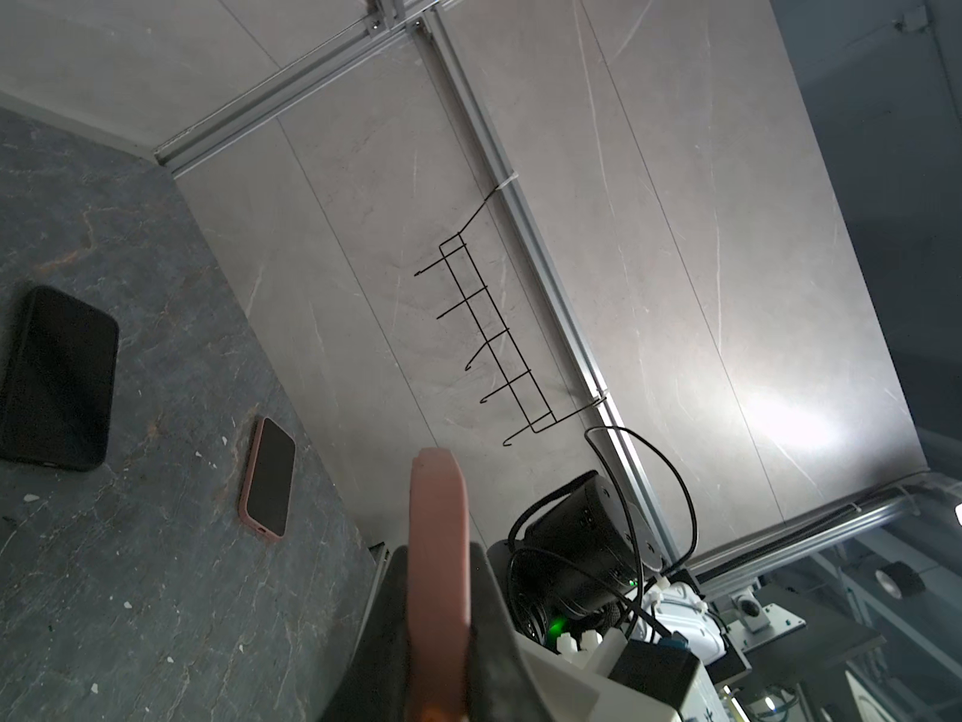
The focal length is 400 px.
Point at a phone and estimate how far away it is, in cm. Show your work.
Position in the image: (266, 494)
Endpoints: (260, 533), (275, 422)
Span in the image = √((275 - 260)² + (533 - 422)²) = 112 px
Physical span ≈ 15.3 cm
Distance from the camera = focal length · physical span / span in the image = 400 · 15.3 / 112 = 54.6 cm
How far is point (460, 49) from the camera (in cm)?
63.7
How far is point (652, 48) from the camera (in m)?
0.626
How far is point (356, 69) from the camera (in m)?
0.658
